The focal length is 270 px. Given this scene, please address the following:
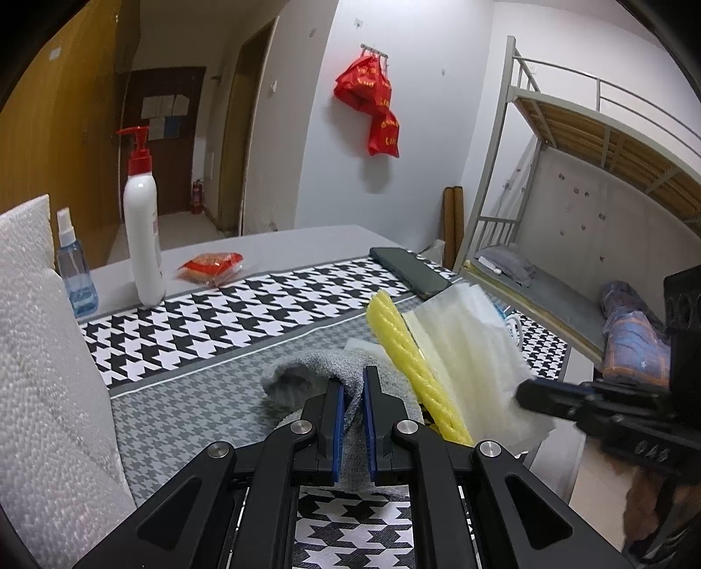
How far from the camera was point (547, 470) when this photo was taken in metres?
0.154

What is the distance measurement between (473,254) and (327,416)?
1.598 m

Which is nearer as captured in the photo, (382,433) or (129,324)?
(382,433)

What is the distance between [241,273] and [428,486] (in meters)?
0.348

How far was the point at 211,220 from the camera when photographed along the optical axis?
2.765 m

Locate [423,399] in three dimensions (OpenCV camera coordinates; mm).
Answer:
(39, 53, 140)

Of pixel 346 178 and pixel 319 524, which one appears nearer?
pixel 319 524

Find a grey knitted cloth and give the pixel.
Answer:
(306, 385)

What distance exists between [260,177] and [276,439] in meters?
1.845

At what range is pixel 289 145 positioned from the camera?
124.1cm

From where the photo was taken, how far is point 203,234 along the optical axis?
240.6cm

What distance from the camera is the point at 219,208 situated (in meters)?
2.415

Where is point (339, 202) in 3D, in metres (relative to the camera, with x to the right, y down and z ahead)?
(-0.076, -0.580, 1.459)

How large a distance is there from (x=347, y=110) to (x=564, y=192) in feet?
5.613

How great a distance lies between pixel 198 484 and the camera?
5.2cm

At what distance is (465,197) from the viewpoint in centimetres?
218.0

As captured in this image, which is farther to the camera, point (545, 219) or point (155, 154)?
point (155, 154)

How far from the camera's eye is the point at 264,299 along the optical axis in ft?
0.996
